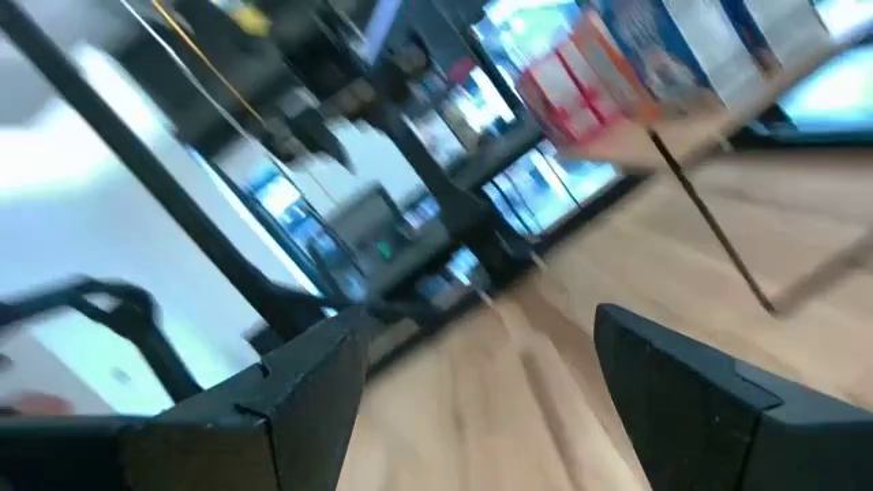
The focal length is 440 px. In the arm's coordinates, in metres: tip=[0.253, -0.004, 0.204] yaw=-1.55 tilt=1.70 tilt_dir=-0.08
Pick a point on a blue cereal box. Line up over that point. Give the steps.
Blue cereal box: pixel (677, 38)
Where the gripper would land: below the image
Error right in the image: about 0.207 m
Error up in the image: about 0.249 m
Image right, in the arm's axes = (cos(yaw), sin(yaw)) = (cos(-1.55), sin(-1.55)) = (0.021, -1.000)
Image up, in the arm's axes = (-sin(yaw), cos(yaw)) = (1.000, 0.021)
Move = error right * image right + error up * image up = 0.207 * (0.021, -1.000) + 0.249 * (1.000, 0.021) = (0.253, -0.202) m
Target = tip + move = (0.253, -0.004) + (0.253, -0.202) = (0.506, -0.206) m
Length of the move = sqrt(0.253^2 + (-0.202)^2) = 0.324 m
Already lined up (within 0.02 m)? 0.324 >= 0.02, so no
